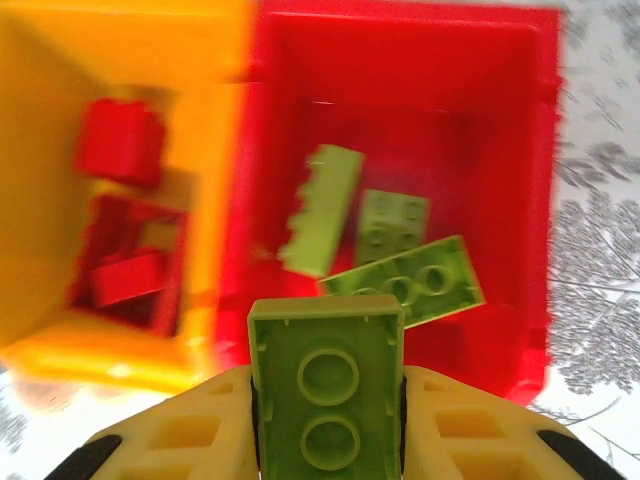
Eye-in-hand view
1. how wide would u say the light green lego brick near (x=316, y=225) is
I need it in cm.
2.1cm.
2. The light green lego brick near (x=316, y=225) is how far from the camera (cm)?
18.9cm.
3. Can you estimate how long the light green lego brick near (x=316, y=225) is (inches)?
2.5in.
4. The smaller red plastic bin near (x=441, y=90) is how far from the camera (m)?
0.197m.
